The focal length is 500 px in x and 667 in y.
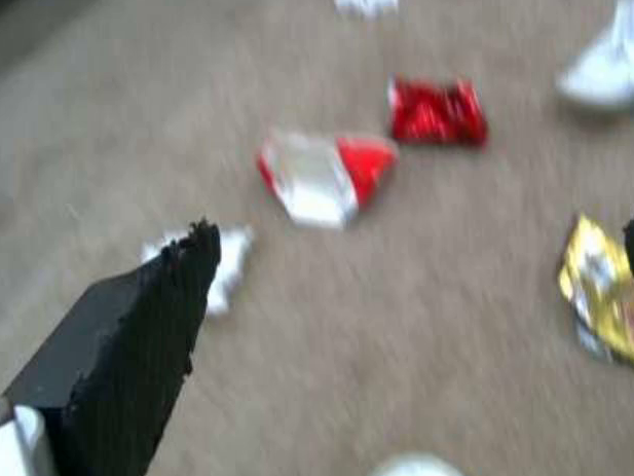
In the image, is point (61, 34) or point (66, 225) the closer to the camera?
point (66, 225)

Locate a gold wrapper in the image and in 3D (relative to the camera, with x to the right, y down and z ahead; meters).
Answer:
(608, 301), at (0.248, 0.040, 0.393)

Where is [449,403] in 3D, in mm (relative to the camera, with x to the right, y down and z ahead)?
(111, 103, 402)

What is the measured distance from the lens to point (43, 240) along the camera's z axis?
24.14 inches

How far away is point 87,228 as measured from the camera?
611 millimetres

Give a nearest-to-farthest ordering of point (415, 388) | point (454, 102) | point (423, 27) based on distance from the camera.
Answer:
point (415, 388) < point (454, 102) < point (423, 27)

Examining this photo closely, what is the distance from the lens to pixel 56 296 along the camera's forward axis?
55.9 centimetres

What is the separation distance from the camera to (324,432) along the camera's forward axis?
0.41 meters

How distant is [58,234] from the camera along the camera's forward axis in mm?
613

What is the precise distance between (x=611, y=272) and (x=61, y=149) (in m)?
0.67

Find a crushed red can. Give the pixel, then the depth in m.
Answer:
(437, 112), 0.560 m

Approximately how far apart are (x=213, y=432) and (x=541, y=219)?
0.35 metres

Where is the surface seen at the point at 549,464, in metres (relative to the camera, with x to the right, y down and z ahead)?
(0.177, 0.130, 0.358)

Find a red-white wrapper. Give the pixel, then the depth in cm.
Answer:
[322, 174], 52.8 cm

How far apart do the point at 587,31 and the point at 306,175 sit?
43.8 cm

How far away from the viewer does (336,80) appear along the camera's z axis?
69.0cm

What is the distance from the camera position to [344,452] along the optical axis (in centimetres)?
39.9

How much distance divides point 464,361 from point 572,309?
0.11 meters

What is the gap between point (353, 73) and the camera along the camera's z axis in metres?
0.69

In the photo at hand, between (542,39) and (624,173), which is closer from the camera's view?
(624,173)
